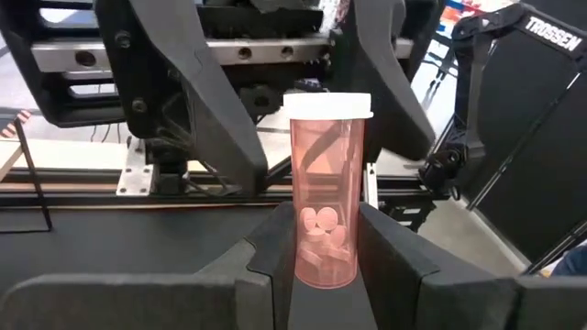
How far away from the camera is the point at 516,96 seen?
1.733m

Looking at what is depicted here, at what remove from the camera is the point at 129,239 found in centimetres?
45.1

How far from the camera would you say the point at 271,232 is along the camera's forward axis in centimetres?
8.0

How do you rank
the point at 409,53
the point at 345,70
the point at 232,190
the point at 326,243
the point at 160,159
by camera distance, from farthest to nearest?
the point at 232,190
the point at 160,159
the point at 409,53
the point at 345,70
the point at 326,243

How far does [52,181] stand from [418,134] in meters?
0.591

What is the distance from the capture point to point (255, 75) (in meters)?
0.150

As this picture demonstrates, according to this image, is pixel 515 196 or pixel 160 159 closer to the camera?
pixel 160 159

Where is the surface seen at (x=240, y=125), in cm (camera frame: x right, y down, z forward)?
(-1.6, -1.2, 8.4)

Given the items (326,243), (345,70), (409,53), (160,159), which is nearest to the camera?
(326,243)

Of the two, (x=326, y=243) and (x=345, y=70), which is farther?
(x=345, y=70)

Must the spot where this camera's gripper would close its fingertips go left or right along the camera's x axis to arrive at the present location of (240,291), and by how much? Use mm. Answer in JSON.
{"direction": "left", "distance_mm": 18}

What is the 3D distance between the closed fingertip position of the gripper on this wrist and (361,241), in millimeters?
20

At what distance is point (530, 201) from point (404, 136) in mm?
2114

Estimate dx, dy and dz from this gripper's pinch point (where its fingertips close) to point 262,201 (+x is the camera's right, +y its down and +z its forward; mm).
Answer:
(-74, 45, 467)

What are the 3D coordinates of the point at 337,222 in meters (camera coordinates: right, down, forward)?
(0.013, 0.017, 0.095)

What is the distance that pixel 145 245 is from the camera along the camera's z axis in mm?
450

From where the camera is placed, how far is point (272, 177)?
1.827 feet

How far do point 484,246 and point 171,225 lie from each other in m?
2.054

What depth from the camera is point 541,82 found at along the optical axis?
161.0 cm

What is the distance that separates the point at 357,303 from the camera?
1.476 feet

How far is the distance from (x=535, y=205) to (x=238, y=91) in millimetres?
2114

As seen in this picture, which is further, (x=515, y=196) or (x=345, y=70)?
(x=515, y=196)

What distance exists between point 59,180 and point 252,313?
1.939 ft

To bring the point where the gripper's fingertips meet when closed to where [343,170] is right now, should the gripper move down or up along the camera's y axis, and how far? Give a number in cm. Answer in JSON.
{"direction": "up", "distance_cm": 1.8}

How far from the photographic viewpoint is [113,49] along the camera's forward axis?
102mm

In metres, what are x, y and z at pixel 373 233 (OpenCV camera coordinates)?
(0.021, 0.018, 0.082)

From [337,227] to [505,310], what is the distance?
60 mm
